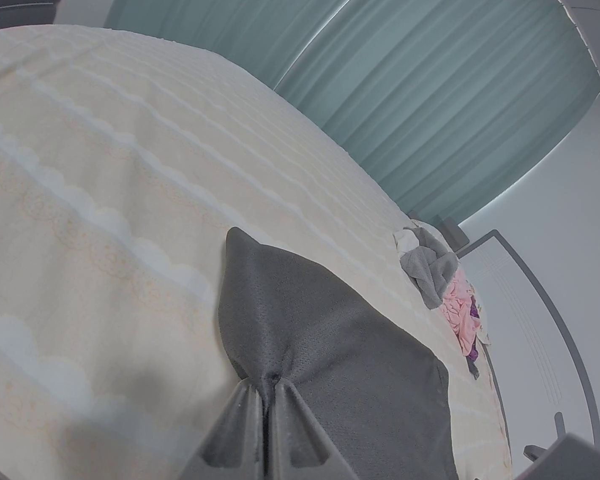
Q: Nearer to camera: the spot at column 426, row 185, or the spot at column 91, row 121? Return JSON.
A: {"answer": "spot at column 91, row 121"}
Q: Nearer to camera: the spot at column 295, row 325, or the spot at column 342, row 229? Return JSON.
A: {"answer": "spot at column 295, row 325"}
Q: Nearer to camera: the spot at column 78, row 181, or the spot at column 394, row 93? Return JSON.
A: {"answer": "spot at column 78, row 181"}
